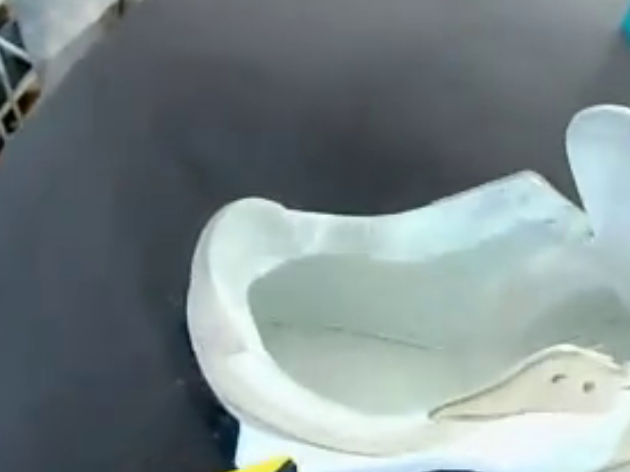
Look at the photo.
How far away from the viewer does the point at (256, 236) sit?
The z-distance from the camera to the point at (256, 236) is 15.8 centimetres.
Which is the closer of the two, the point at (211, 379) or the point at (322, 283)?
Looking at the point at (211, 379) and the point at (322, 283), what sits nearer the lens is the point at (211, 379).
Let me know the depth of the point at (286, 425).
In camera coordinates, the point at (286, 425) has a depth of 14.6 centimetres.
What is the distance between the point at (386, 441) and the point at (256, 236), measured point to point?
The distance from the point at (386, 441) to the point at (256, 236) is 7.7 centimetres.
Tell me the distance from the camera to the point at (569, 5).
The distance between the lens and the point at (569, 5) is 54.6 centimetres.
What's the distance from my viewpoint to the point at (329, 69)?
From the viewpoint of this photo, the point at (329, 69) is 41.6 centimetres away.
